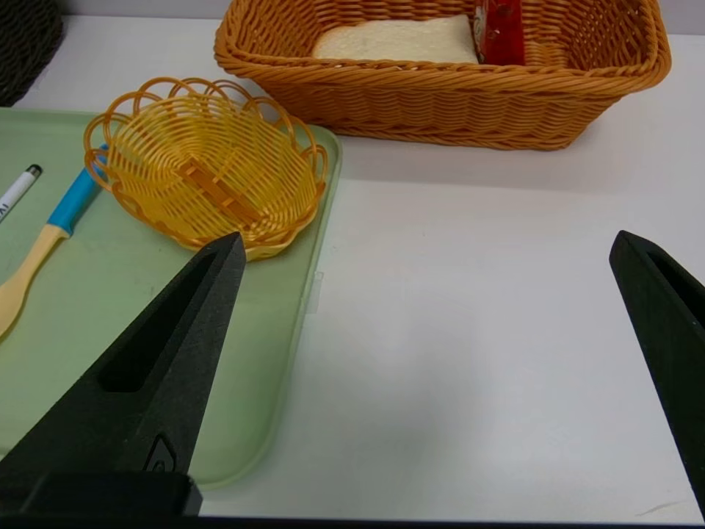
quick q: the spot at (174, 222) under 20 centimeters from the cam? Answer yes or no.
no

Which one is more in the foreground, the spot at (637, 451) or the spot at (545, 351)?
the spot at (637, 451)

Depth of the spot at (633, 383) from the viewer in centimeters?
25.6 centimeters

